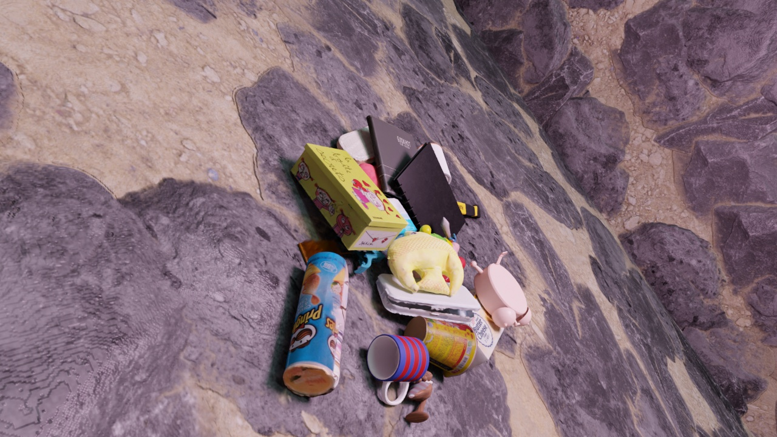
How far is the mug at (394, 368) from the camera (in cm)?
92.8
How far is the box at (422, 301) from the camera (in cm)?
108.6
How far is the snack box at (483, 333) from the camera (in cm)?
121.4
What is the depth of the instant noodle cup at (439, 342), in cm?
104.0
